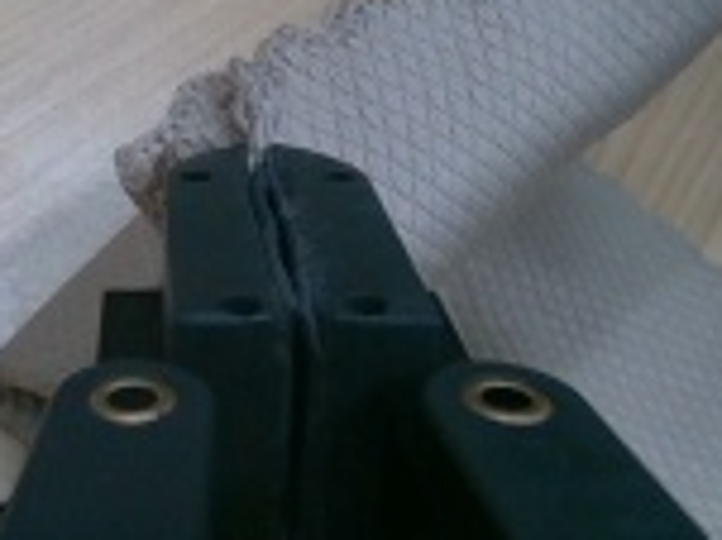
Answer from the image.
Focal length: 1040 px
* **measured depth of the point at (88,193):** 7.0 inches
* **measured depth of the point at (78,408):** 2.7 inches
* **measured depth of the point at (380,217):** 3.7 inches
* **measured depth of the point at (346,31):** 4.8 inches
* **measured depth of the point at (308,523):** 3.2 inches
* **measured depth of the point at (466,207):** 4.8 inches
